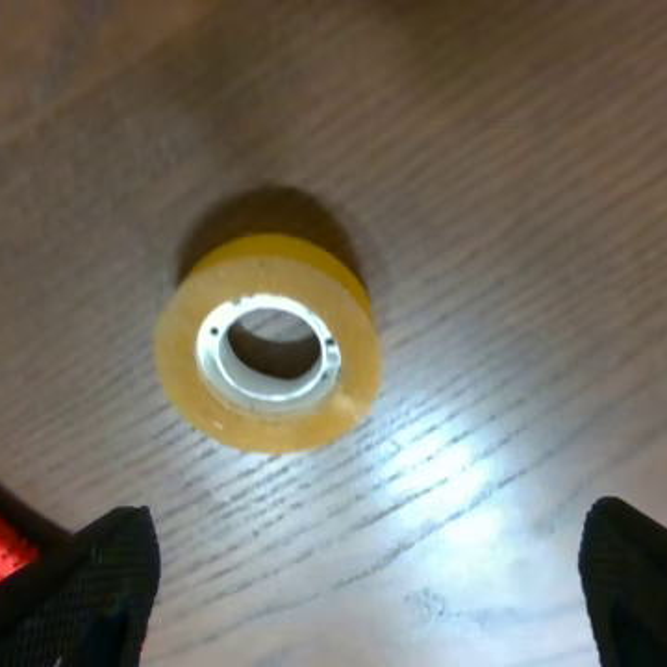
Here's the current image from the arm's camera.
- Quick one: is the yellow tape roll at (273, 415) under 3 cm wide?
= no
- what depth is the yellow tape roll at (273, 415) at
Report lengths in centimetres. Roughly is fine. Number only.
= 16
